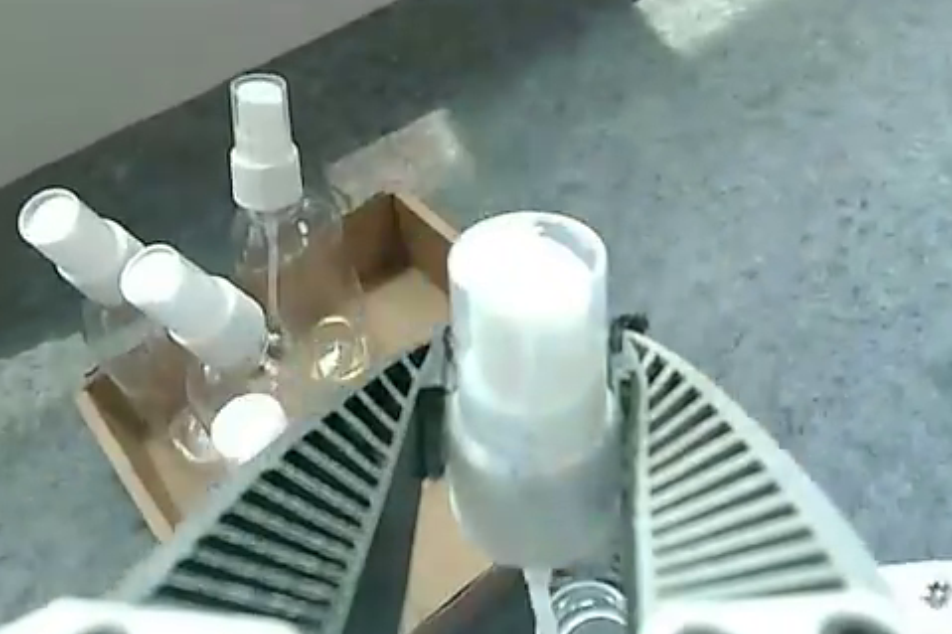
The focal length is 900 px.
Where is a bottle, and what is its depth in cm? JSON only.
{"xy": [297, 267], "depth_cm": 32.2}
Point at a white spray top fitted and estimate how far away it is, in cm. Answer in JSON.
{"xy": [88, 247], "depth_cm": 25.6}
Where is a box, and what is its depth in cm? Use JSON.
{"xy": [398, 241], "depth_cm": 40.4}
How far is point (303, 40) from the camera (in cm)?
52.6
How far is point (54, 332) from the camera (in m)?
0.40
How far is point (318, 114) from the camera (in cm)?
48.7
